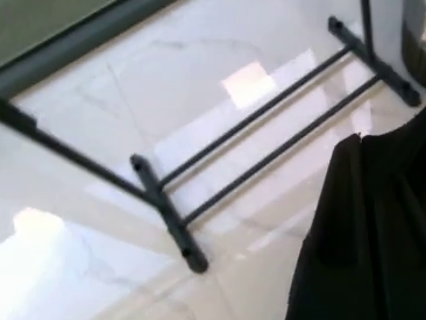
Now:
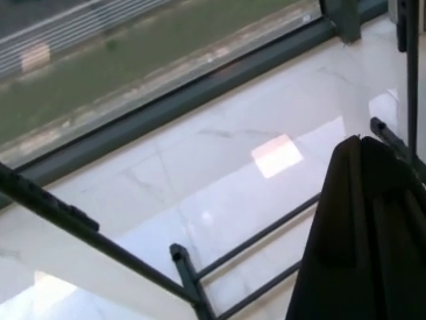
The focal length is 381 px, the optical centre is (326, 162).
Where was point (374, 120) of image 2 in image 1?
[331, 20]
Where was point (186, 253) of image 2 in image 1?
[147, 162]
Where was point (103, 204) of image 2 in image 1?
[56, 123]
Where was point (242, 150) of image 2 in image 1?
[198, 60]
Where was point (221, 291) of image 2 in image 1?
[185, 196]
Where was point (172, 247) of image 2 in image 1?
[133, 158]
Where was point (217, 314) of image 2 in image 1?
[182, 216]
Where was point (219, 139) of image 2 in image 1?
[172, 49]
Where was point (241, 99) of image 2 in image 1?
[193, 7]
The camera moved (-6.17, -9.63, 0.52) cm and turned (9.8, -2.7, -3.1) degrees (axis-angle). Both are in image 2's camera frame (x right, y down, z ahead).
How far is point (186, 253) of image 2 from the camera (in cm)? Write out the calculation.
In image 1: (147, 162)
Lens distortion: small
With the camera's turn undone = (147, 162) rotated by (-9.8, 2.7, 3.1) degrees = (165, 218)
Disparity in y = 218 - 253 = -35 px
Pixels from centre = 218 - 162 = 56 px
Depth = (focal length * move down - pixels from centre * move ahead) / disparity = (381 * (-9.63) - 56 * 0.52) / (-35) = (-3669.03 - 29.12) / (-35) = -3698.15 / (-35) = 105.7 cm
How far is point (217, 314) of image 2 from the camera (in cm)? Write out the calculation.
In image 1: (182, 216)
Lens distortion: small
With the camera's turn undone = (182, 216) rotated by (-9.8, 2.7, 3.1) degrees = (193, 276)
Disparity in y = 276 - 314 = -38 px
Pixels from centre = 276 - 162 = 114 px
Depth = (focal length * move down - pixels from centre * move ahead) / disparity = (381 * (-9.63) - 114 * 0.52) / (-38) = (-3669.03 - 59.28) / (-38) = -3728.31 / (-38) = 98.1 cm
